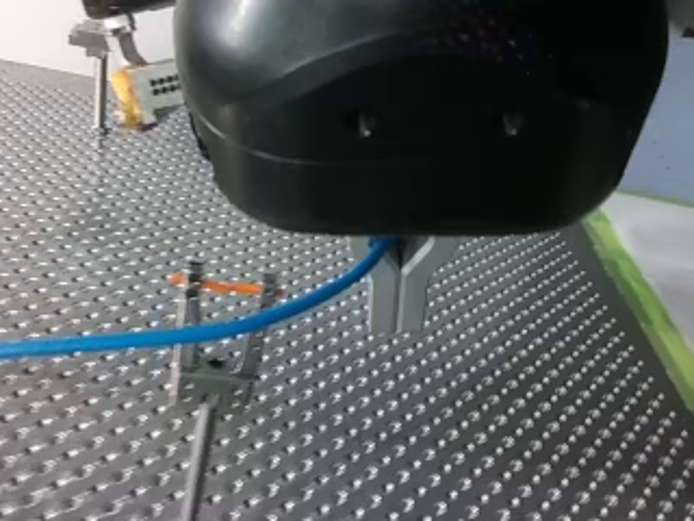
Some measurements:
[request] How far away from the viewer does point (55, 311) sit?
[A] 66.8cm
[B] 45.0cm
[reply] B
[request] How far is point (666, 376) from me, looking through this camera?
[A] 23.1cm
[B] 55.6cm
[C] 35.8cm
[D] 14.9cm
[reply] B
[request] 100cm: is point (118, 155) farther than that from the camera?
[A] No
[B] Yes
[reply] A
